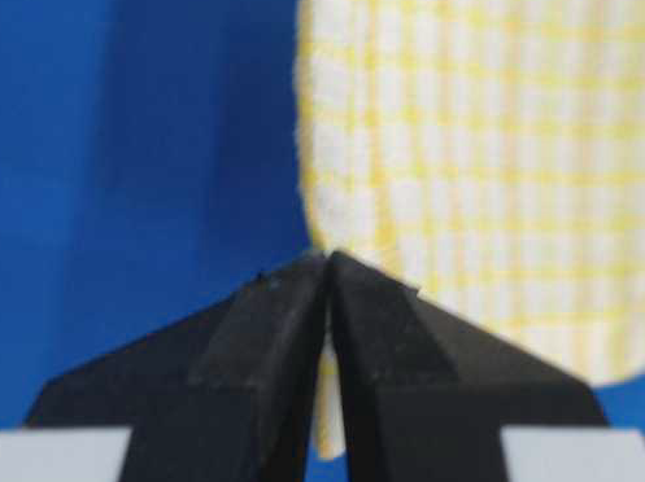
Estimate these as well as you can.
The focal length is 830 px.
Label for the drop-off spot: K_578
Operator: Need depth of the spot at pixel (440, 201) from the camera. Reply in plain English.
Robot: The spot at pixel (440, 201) is at a depth of 23 cm.
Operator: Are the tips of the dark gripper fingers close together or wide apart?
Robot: The tips of the gripper fingers are close together.
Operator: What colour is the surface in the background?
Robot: Blue
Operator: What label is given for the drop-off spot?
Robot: K_578
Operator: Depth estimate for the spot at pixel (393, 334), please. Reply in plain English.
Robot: Along the camera's viewing axis, the spot at pixel (393, 334) is 10 cm out.
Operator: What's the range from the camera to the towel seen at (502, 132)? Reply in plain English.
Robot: The towel seen at (502, 132) has a depth from the camera of 23 cm.
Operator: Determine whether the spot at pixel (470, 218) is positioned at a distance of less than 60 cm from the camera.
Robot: Yes
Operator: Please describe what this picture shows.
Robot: A dark two-fingered gripper is at the edge of a white and yellow checked cloth lying on a blue surface.
